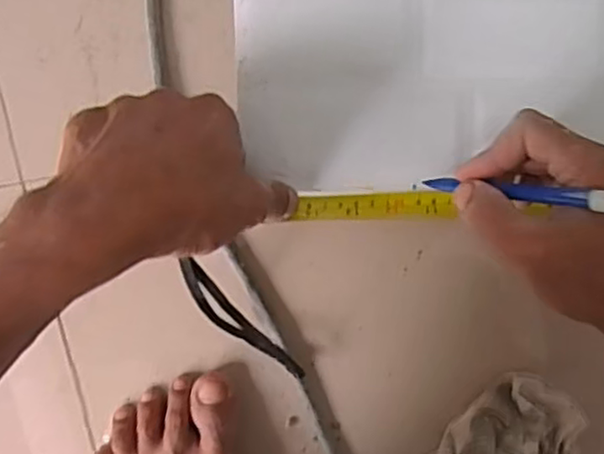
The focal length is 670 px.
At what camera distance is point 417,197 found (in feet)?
1.39

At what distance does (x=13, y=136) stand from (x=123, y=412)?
0.665 feet

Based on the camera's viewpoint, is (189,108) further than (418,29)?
No

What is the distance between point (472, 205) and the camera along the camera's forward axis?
0.35m

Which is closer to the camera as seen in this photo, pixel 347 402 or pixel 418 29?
pixel 418 29

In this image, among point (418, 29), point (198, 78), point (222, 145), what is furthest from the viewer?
point (198, 78)

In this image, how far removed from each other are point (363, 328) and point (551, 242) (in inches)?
7.64

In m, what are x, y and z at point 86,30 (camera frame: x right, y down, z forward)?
(-0.140, -0.132, 0.478)

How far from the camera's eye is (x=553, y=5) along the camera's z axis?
1.279 feet

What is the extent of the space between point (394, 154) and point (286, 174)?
69 millimetres

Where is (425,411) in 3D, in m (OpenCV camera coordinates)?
(0.092, 0.137, 0.491)

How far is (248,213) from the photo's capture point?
36.5cm

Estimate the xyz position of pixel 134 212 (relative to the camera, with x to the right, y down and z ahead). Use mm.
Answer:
(-71, -7, 313)

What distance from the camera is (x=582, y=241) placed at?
318mm

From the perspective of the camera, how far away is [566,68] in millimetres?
391

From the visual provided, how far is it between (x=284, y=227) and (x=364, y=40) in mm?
142

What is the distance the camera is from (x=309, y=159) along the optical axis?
16.62 inches

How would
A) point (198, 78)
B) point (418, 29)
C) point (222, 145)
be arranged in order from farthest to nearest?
point (198, 78)
point (418, 29)
point (222, 145)

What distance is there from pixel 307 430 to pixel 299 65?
0.26 metres

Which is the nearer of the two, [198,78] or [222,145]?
[222,145]

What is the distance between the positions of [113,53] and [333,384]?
276 millimetres

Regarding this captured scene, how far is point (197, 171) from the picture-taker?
13.30 inches

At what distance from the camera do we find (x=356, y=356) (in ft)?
1.60
